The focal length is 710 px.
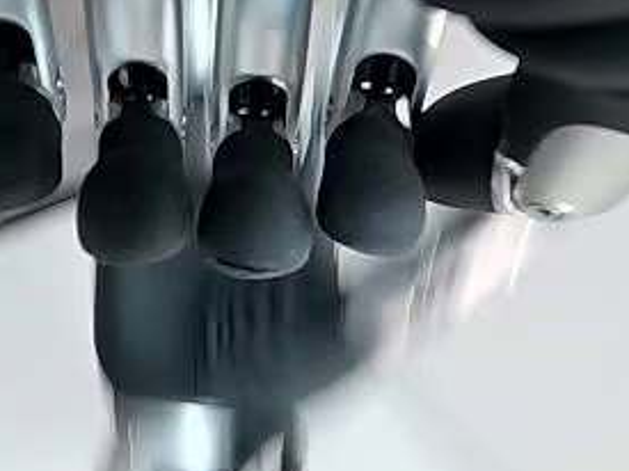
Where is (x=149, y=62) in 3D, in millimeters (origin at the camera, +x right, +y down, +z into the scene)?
(-33, -34, 140)

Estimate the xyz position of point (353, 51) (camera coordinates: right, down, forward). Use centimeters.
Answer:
(0.7, -3.5, 13.7)

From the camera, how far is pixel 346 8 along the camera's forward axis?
0.137 m

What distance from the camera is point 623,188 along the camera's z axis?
0.119 metres

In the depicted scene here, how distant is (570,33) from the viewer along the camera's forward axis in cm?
8.5

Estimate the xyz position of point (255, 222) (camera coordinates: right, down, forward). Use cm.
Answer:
(-1.1, -0.2, 12.2)

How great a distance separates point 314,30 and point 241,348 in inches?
3.48

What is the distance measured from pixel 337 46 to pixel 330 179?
1.12 inches

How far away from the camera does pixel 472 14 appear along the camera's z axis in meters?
0.091

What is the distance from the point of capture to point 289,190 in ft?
0.418

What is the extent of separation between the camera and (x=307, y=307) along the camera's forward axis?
19.6 centimetres

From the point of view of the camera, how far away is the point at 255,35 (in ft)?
0.448

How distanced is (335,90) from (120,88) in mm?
43

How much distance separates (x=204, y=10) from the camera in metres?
0.143

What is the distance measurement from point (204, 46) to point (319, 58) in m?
0.023

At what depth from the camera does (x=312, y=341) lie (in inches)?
7.73
